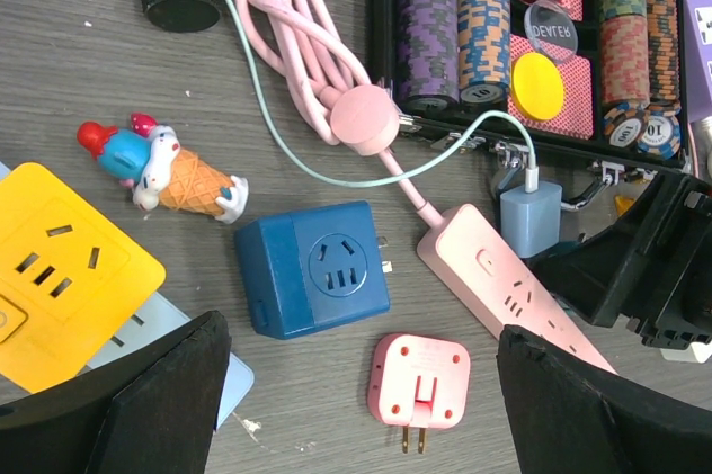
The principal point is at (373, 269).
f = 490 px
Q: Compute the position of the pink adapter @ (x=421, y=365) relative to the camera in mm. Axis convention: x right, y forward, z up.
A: (30, 308, -60)
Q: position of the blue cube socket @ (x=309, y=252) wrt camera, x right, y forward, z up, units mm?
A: (-31, 232, 8)
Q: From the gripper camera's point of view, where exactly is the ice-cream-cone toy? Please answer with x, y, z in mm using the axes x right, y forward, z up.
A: (-96, 223, 46)
